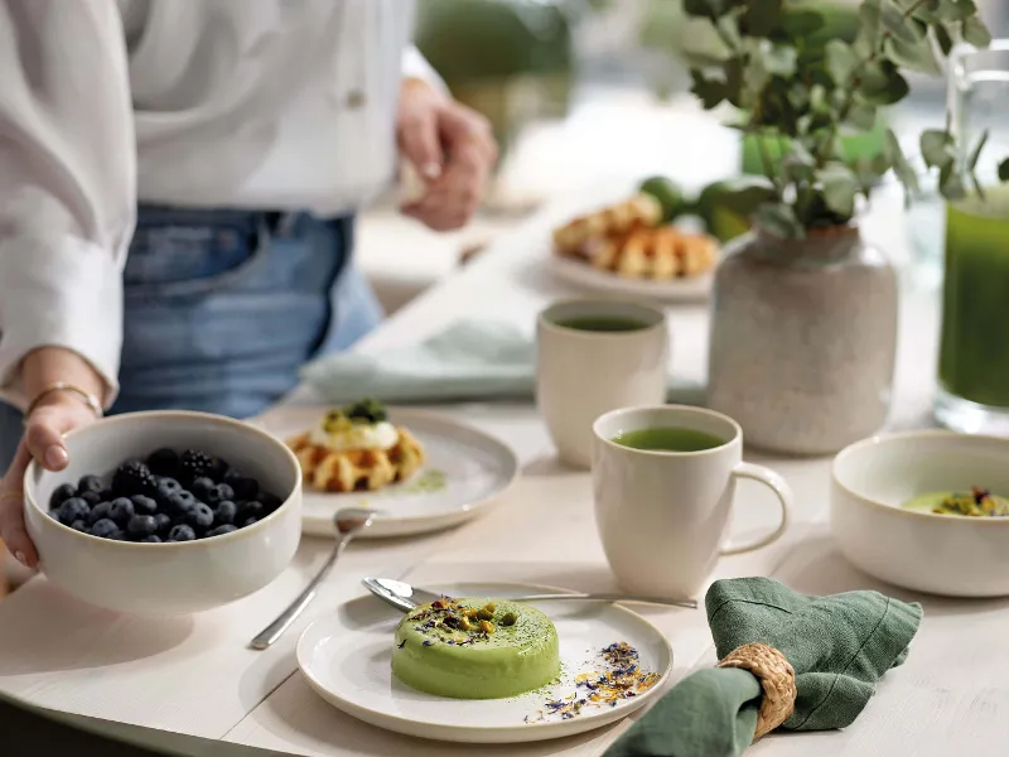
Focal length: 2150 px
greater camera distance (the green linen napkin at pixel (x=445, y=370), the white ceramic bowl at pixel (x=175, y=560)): the green linen napkin
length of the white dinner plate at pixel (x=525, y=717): 0.6 ft
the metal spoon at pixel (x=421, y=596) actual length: 0.6 ft
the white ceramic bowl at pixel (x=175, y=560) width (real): 0.5 ft
